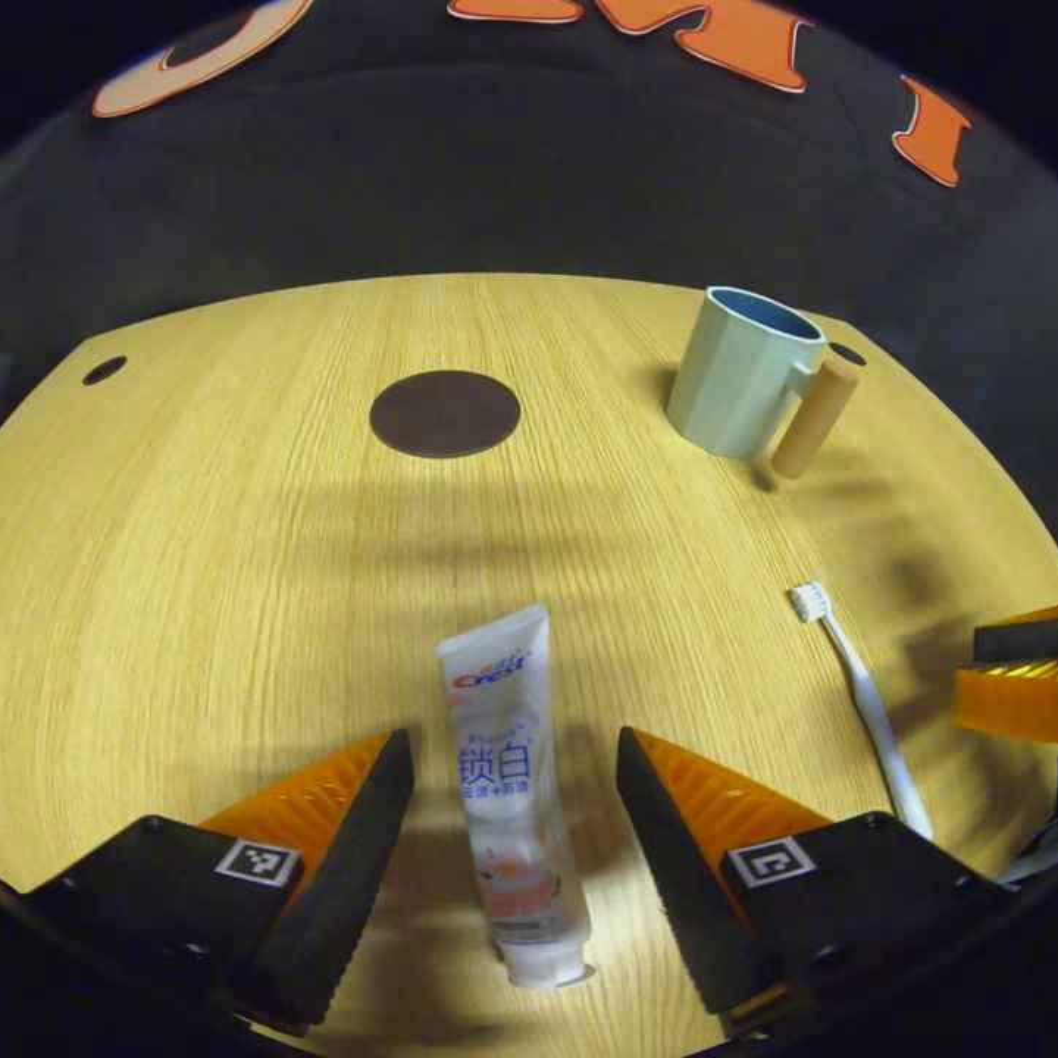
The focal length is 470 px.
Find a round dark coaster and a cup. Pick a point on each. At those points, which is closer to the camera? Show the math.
Round dark coaster: at (444, 413), depth: about 28.4 cm
Cup: at (744, 371), depth: about 23.3 cm
Comparison: 23.3 < 28.4
Answer: cup
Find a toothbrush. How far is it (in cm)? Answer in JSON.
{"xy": [857, 698], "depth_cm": 17.6}
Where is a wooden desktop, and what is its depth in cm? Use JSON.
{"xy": [193, 559], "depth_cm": 20.0}
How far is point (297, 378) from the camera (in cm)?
30.4
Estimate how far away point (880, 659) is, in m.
0.195
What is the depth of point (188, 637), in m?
0.173
